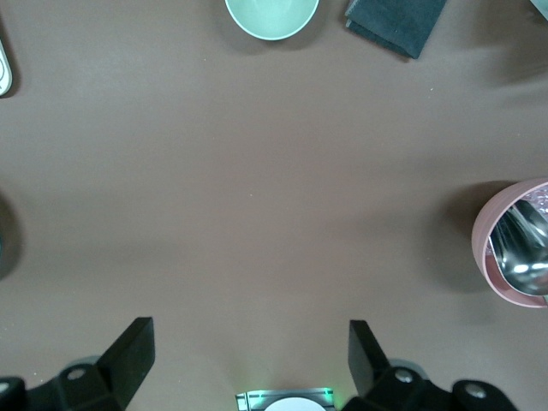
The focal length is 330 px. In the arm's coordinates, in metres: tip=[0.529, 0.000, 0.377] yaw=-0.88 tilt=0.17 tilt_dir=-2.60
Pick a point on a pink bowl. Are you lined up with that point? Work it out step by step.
Pink bowl: at (497, 205)
Where the gripper would land: (273, 177)
Error right in the picture ≈ 0.321 m
Error up in the picture ≈ -0.029 m
Picture right, in the arm's axes = (cos(yaw), sin(yaw)) = (cos(-0.88), sin(-0.88)) = (0.637, -0.771)
Picture up, in the arm's axes = (-sin(yaw), cos(yaw)) = (0.771, 0.637)
Move = error right × picture right + error up × picture up = 0.321 × (0.637, -0.771) + (-0.029) × (0.771, 0.637) = (0.182, -0.266) m
New position = tip + move = (0.529, 0.000) + (0.182, -0.266) = (0.711, -0.266) m
Length of the move = √(0.182² + (-0.266)²) = 0.322 m
Lined up (within 0.02 m)? 0.322 ≥ 0.02, so no
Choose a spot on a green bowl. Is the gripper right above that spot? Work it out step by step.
Green bowl: at (265, 19)
Where the gripper would land: (273, 177)
Error right in the picture ≈ -0.007 m
Error up in the picture ≈ 0.222 m
Picture right, in the arm's axes = (cos(yaw), sin(yaw)) = (cos(-0.88), sin(-0.88)) = (0.637, -0.771)
Picture up, in the arm's axes = (-sin(yaw), cos(yaw)) = (0.771, 0.637)
Move = error right × picture right + error up × picture up = -0.007 × (0.637, -0.771) + 0.222 × (0.771, 0.637) = (0.167, 0.147) m
New position = tip + move = (0.529, 0.000) + (0.167, 0.147) = (0.696, 0.147) m
Length of the move = √(0.167² + 0.147²) = 0.222 m
Lined up (within 0.02 m)? 0.222 ≥ 0.02, so no
